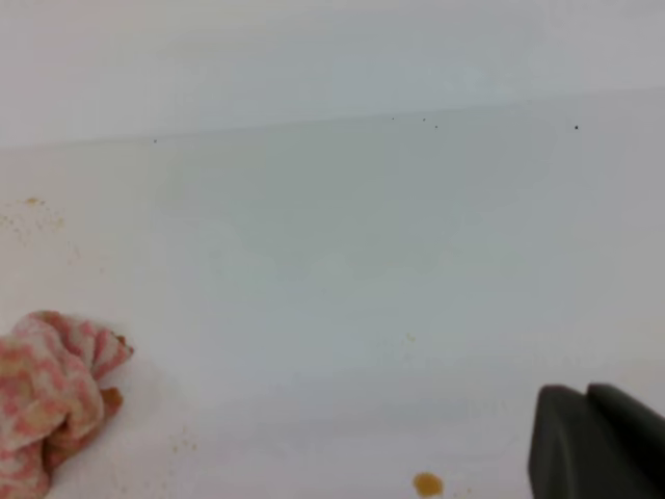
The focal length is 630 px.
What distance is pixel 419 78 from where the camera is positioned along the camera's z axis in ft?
1.91

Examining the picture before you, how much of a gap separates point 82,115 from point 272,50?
173mm

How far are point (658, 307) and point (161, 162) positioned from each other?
351 millimetres

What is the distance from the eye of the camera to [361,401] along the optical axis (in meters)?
0.31

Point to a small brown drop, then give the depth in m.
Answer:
(428, 482), 0.278 m

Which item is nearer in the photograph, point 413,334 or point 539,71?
point 413,334

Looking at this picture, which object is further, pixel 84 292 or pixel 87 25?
pixel 87 25

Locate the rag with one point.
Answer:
(47,400)

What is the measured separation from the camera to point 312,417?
30.3cm

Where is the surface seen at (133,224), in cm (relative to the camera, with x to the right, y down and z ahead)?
(-12.5, -2.9, 42.2)

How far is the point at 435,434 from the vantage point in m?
0.30

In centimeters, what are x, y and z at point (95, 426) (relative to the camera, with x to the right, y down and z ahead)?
(-10.5, 7.4, 29.7)

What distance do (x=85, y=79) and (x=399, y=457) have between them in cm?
43.8

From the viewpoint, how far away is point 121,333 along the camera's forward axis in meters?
0.34

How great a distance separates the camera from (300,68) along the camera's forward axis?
572 mm

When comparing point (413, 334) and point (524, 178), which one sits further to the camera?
point (524, 178)

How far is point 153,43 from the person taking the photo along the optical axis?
54.4 centimetres

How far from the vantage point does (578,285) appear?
377mm

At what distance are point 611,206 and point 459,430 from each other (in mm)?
228
